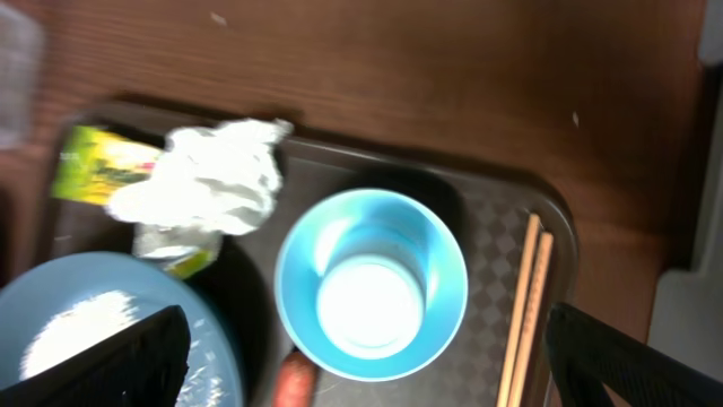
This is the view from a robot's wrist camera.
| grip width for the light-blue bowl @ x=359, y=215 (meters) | 0.120 |
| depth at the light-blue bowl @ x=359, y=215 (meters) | 0.247 |
